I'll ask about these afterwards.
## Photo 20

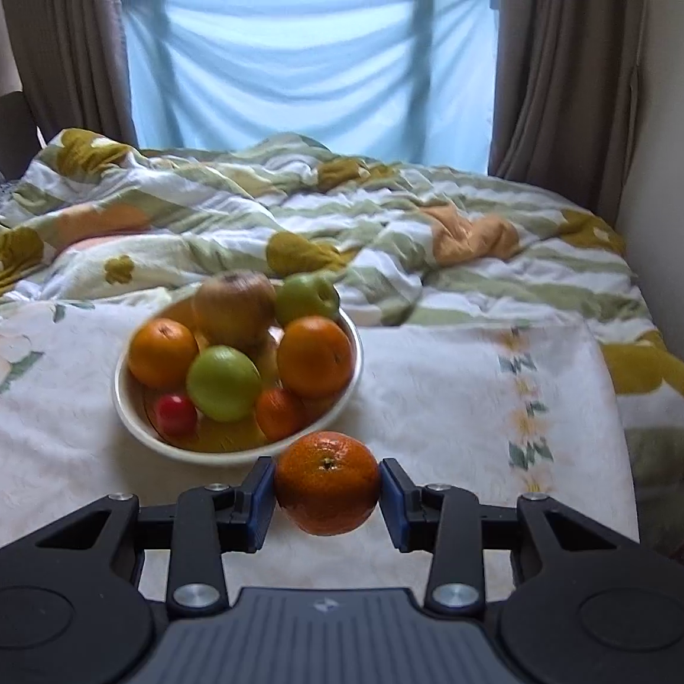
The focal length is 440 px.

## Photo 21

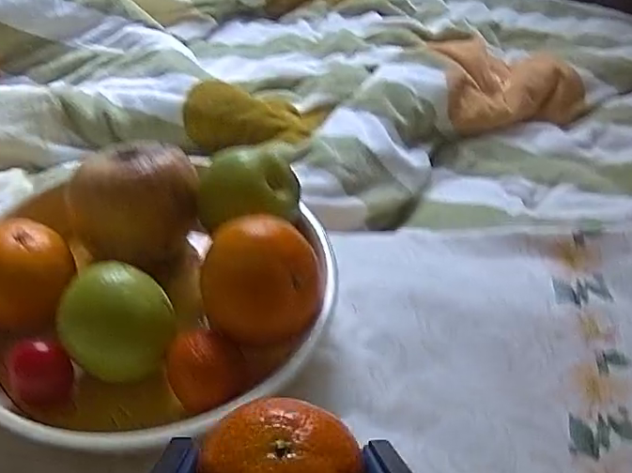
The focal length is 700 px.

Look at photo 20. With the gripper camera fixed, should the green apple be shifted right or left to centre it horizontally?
Right

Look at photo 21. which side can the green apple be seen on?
Left

